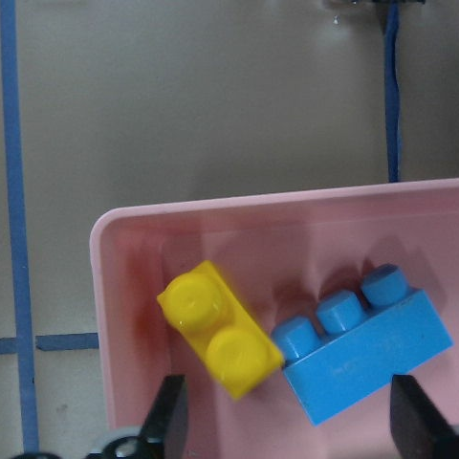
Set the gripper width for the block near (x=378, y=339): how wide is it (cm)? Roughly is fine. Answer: About 6 centimeters
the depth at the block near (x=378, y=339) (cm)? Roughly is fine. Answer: About 26 centimeters
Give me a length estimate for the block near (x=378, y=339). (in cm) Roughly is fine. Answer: About 9 centimeters
